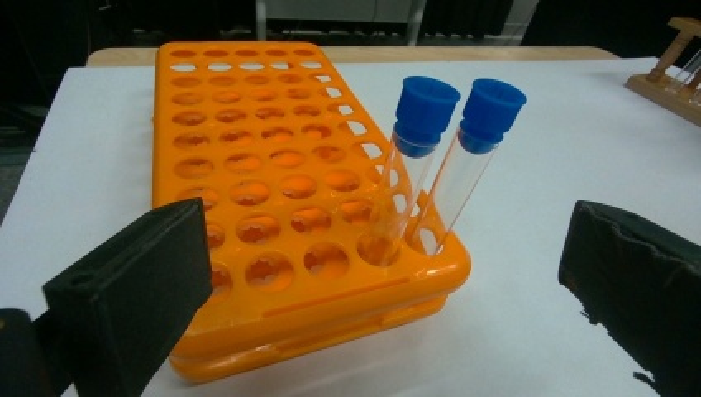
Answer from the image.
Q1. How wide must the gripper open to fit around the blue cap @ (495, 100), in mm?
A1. Approx. 15 millimeters

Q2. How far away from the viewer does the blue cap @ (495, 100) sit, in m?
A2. Approx. 0.104 meters

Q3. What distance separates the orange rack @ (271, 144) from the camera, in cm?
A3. Approx. 19.5 centimeters

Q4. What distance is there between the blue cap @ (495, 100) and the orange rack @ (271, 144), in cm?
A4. Approx. 12.4 centimeters

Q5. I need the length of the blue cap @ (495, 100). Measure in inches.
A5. Approx. 0.9 inches

